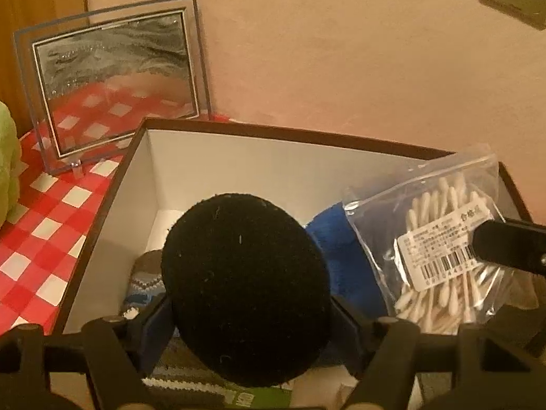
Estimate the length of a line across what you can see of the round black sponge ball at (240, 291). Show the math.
Real size ≈ 5.9 cm
Edges: (173, 312), (325, 266)
Size in the image = √((325 - 173)² + (312 - 266)²) = 159 px
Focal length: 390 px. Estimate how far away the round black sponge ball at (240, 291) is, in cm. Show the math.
Distance from the camera = focal length × real size / size in the image = 390 × 5.9 / 159 = 14.5 cm
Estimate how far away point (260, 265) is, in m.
0.138
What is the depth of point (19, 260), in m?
0.342
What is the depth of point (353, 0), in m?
0.368
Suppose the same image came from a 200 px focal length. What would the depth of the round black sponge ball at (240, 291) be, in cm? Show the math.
Distance from the camera = focal length × real size / size in the image = 200 × 5.9 / 159 = 7.4 cm
